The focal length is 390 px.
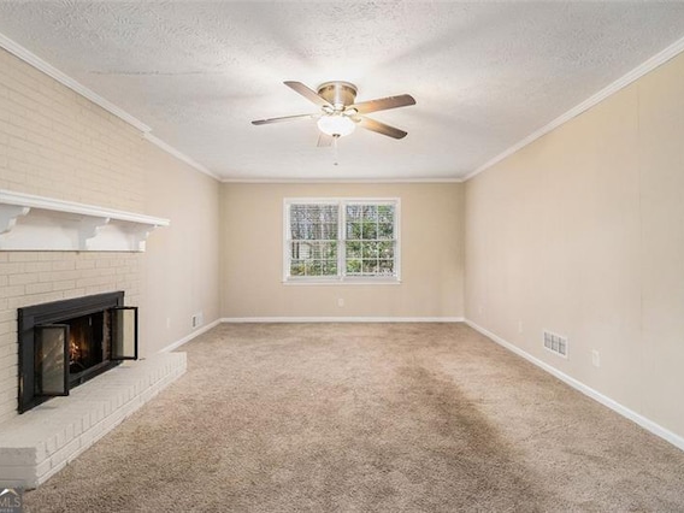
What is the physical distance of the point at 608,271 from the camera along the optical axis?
315 cm

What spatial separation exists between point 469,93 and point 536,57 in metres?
0.63

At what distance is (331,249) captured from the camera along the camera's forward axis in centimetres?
697

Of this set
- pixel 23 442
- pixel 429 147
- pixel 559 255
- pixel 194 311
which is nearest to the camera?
pixel 23 442

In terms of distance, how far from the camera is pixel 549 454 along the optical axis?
94.6 inches

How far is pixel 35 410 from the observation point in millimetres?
2469

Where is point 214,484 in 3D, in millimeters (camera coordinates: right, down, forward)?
(-681, 1221, 2065)

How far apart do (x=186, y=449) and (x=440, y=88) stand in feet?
10.2

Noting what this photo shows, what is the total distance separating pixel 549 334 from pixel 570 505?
2371 millimetres

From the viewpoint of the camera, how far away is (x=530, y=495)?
200 centimetres

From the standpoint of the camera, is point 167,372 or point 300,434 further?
point 167,372

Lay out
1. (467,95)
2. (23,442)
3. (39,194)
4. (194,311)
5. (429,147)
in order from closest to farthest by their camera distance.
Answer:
(23,442), (39,194), (467,95), (429,147), (194,311)

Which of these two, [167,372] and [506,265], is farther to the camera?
[506,265]

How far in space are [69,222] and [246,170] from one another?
338cm

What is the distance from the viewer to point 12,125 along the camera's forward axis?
239 centimetres

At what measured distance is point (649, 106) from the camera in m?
2.72

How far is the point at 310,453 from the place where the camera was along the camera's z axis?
2.39 meters

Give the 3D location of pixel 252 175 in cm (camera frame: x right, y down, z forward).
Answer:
(-147, -133, 634)

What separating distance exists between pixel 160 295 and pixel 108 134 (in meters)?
1.96

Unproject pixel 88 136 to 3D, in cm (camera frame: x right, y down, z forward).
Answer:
(-206, -97, 310)

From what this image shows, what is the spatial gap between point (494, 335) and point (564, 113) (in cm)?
305

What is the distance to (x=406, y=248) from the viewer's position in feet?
22.5

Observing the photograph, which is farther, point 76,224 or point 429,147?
point 429,147
